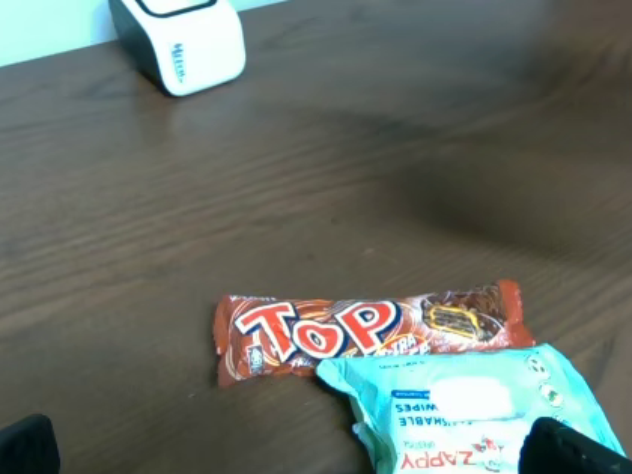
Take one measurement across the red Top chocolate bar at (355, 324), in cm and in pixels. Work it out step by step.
Actual size ≈ 17.0 cm
Edges: (215, 341), (520, 306)
Apparent size = √((520 - 215)² + (341 - 306)²) = 307 px
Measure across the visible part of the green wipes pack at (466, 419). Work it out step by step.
Actual size ≈ 10.8 cm
Edges: (359, 436), (594, 401)
Apparent size = √((594 - 359)² + (436 - 401)²) = 238 px
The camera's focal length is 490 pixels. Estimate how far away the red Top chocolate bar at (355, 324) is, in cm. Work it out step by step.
Depth = focal length · actual size / apparent size = 490 · 17.0 / 307 = 27.1 cm
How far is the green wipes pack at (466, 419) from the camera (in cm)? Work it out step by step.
Depth = focal length · actual size / apparent size = 490 · 10.8 / 238 = 22.2 cm
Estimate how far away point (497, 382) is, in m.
0.220
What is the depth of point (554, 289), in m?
0.301
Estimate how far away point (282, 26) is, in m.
0.559
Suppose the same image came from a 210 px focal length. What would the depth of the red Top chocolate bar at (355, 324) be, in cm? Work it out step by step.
Depth = focal length · actual size / apparent size = 210 · 17.0 / 307 = 11.6 cm
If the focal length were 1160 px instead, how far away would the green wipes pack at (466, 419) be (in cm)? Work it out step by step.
Depth = focal length · actual size / apparent size = 1160 · 10.8 / 238 = 52.6 cm
